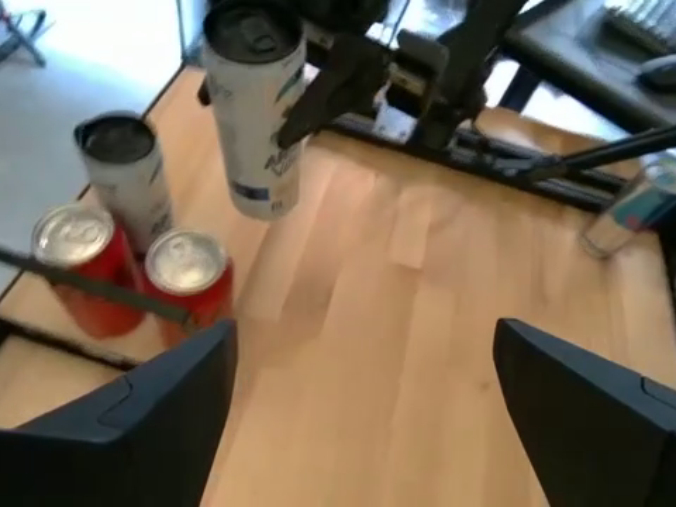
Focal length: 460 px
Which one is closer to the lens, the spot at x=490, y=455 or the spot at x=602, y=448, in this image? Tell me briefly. The spot at x=602, y=448 is in front.
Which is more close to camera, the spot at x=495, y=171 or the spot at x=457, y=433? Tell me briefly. The spot at x=457, y=433 is nearer.
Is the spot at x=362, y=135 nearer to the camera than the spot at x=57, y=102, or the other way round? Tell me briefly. The spot at x=362, y=135 is the nearer one.
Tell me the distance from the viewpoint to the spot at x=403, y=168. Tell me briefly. Somewhere near 652 mm.
